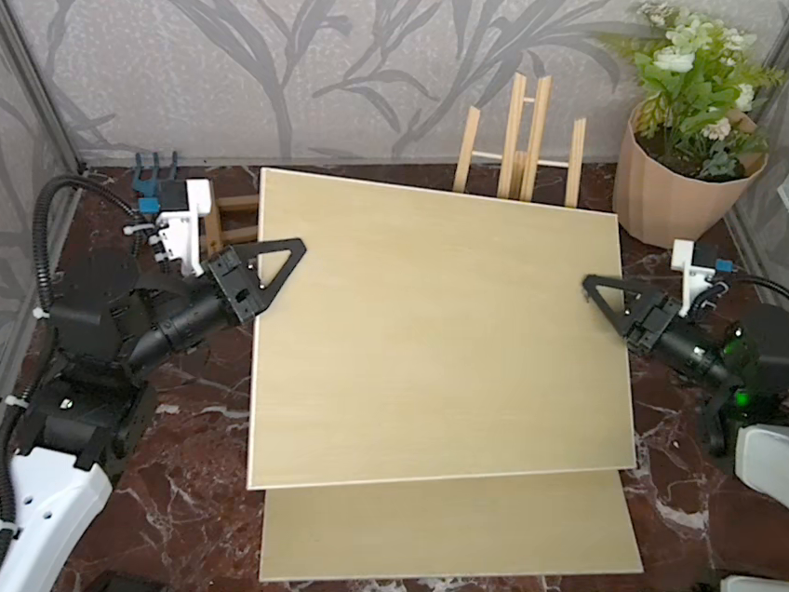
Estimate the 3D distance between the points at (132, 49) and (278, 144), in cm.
29.7
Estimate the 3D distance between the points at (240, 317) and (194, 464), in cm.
39.9
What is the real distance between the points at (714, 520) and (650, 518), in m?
0.07
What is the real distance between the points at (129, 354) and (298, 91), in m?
0.71
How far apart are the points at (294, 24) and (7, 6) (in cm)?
41.7
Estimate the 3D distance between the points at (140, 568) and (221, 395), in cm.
22.9
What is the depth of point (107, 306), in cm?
50.3
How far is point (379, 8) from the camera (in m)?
1.04
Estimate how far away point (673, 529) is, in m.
0.84
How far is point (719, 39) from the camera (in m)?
0.93
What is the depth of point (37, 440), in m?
0.51
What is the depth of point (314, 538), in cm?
82.2
